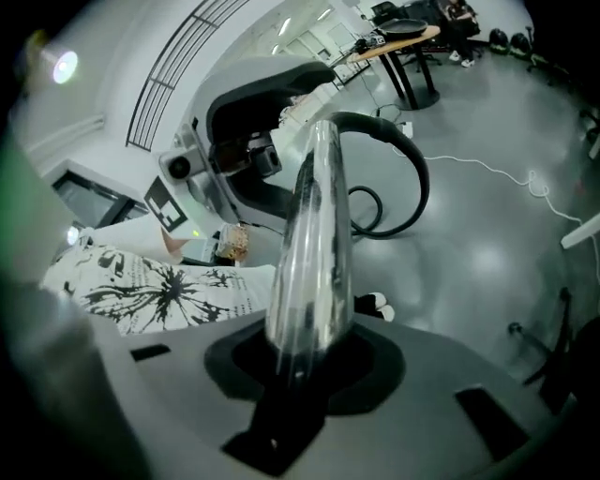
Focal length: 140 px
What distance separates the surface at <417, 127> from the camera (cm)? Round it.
Looks like 95 centimetres.
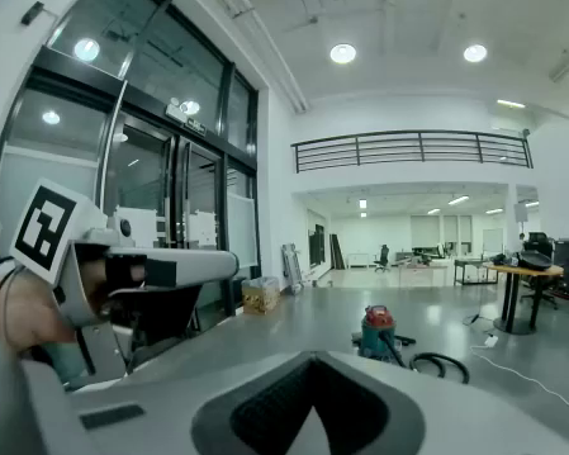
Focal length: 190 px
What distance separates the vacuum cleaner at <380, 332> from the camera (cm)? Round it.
Looks like 132 centimetres.
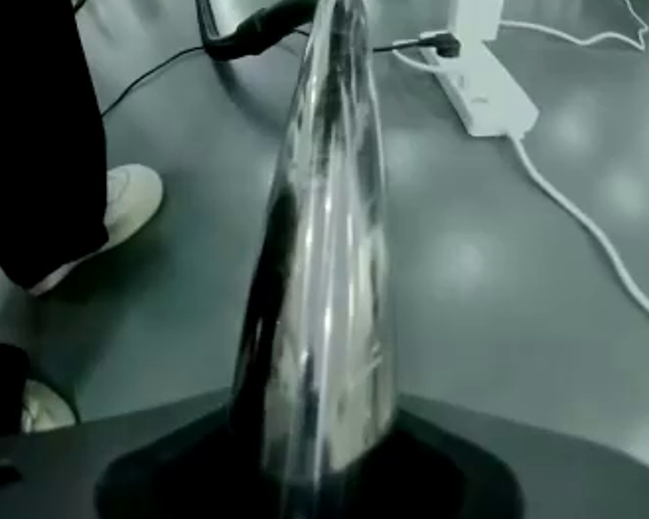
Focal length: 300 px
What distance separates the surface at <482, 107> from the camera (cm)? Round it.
Looks like 31 centimetres.
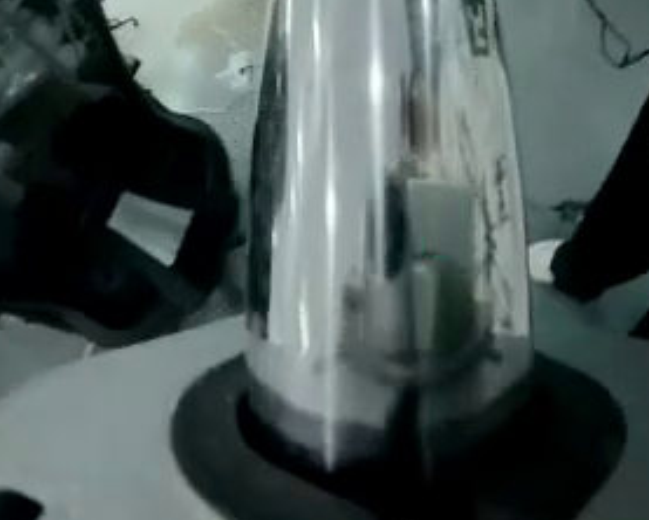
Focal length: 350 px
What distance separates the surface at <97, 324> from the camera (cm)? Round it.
Looks like 65 centimetres.
